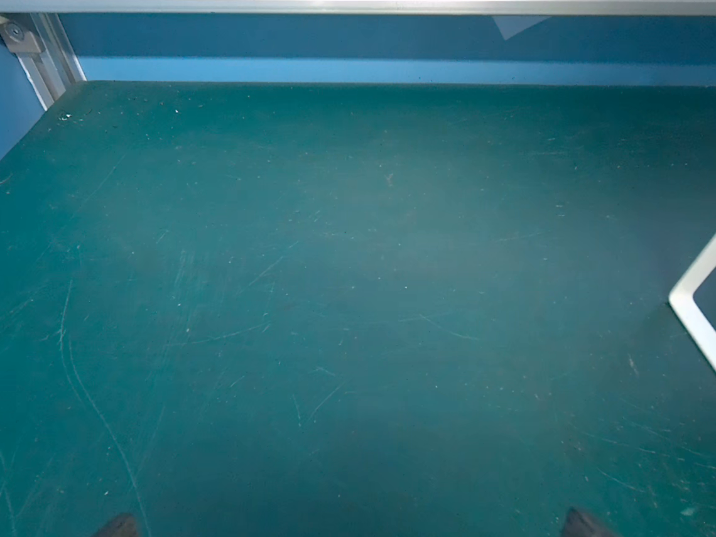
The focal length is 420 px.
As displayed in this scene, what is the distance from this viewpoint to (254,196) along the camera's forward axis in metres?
0.27

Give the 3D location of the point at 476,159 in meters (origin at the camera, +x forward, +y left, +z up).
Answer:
(0.299, -0.083, 0.072)

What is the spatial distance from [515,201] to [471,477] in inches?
6.50

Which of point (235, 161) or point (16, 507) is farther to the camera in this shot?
point (235, 161)

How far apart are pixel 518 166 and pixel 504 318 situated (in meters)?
0.13

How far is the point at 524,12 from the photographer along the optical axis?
316mm

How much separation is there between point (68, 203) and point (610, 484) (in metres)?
0.33

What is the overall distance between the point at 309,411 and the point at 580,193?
8.45 inches

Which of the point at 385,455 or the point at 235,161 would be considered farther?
the point at 235,161

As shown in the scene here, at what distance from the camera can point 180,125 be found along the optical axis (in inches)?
13.05

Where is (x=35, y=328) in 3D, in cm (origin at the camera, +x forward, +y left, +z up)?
(20.9, 16.3, -2.8)

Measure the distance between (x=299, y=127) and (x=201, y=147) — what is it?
0.246ft

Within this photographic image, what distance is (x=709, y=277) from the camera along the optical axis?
200mm

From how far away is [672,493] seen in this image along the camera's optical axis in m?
0.16

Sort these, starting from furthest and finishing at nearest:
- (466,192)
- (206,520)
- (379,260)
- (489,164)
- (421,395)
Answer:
(489,164) > (466,192) > (379,260) > (421,395) > (206,520)

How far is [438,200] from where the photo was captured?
0.27m

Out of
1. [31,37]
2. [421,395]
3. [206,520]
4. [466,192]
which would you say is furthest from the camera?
[31,37]

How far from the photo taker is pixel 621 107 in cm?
34.6

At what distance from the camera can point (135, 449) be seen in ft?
0.56

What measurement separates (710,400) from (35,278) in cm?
33.8

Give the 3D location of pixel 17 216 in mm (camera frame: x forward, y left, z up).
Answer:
(263, 216, 31)

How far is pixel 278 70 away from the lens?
389 mm

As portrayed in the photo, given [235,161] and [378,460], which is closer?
[378,460]
